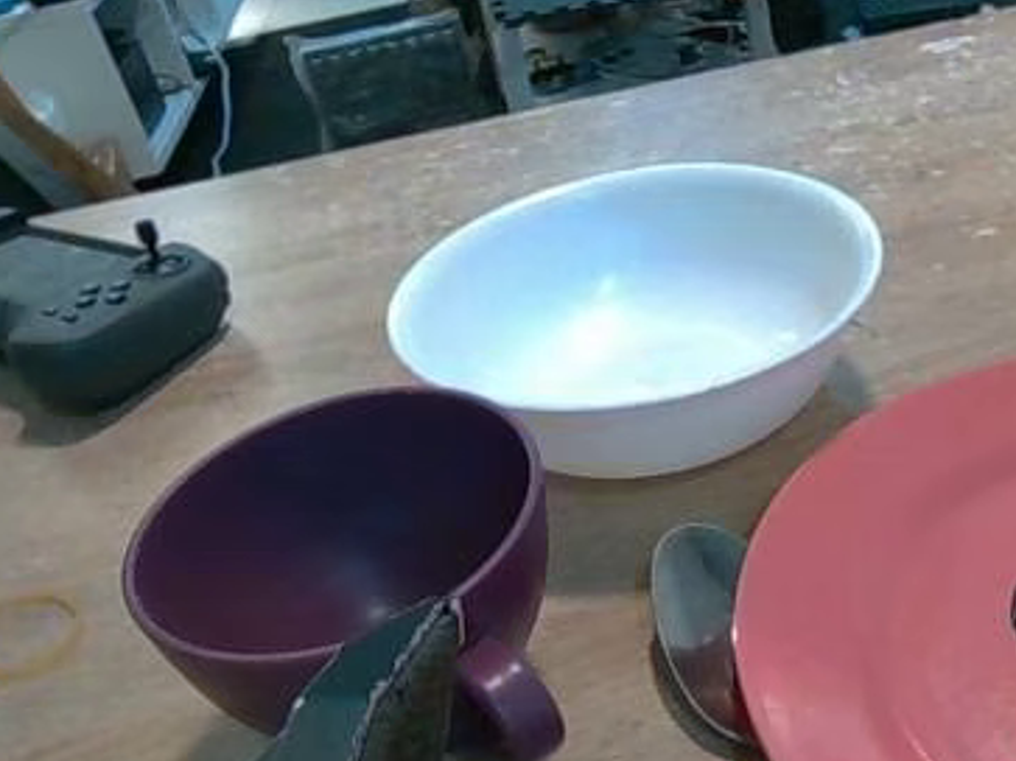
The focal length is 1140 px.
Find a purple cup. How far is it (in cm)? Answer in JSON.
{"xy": [365, 505], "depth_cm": 30.8}
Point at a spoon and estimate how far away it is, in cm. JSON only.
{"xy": [695, 569], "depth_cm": 30.2}
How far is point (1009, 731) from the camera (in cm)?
25.7
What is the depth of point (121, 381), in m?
0.454
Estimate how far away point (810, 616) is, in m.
0.281
